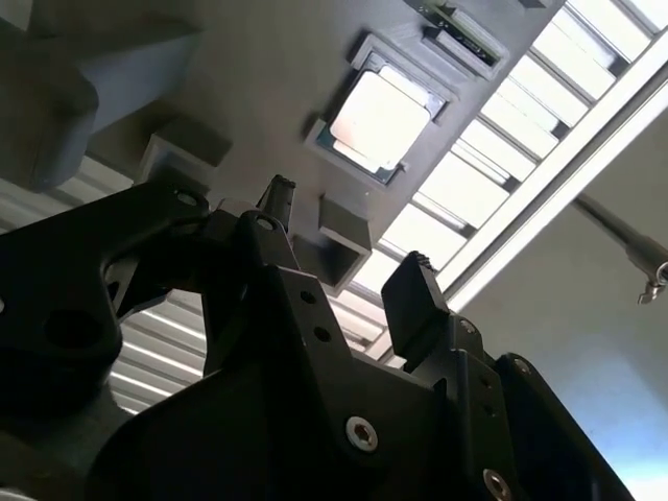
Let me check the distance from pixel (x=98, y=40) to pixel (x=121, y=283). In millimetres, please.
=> Around 84 millimetres, point to point.
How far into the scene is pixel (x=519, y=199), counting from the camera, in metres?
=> Approximately 0.262 metres.
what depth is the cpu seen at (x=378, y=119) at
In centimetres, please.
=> Maybe 21.2 centimetres.
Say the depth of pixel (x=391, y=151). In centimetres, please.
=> Looks like 22.2 centimetres.
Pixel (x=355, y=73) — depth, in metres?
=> It's about 0.214 metres away.
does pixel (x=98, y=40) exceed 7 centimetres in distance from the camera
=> Yes.
